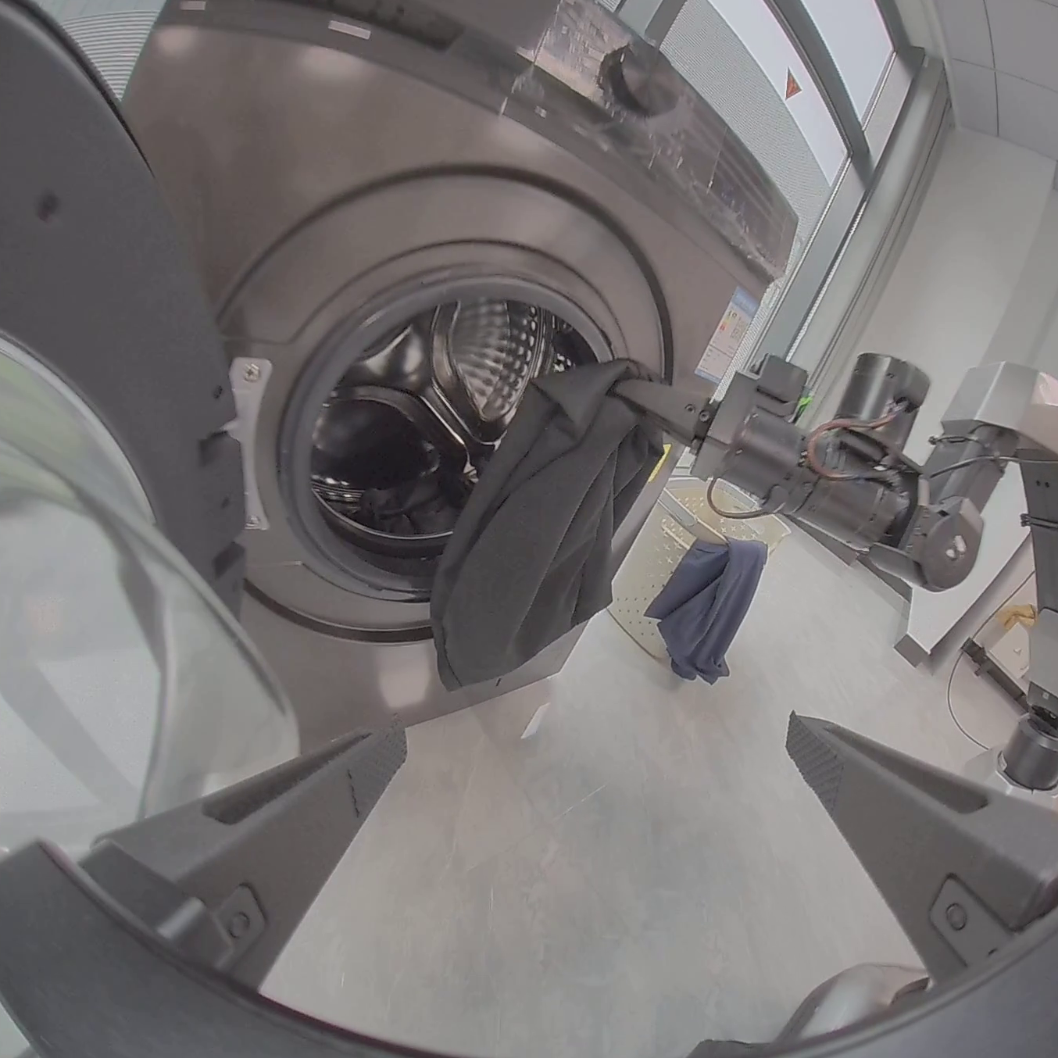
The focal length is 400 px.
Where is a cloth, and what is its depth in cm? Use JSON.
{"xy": [705, 598], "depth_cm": 76.1}
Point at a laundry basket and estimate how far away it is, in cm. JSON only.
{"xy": [679, 520], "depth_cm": 81.8}
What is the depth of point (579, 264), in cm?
28.9
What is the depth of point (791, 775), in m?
0.744
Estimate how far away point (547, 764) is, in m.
0.585
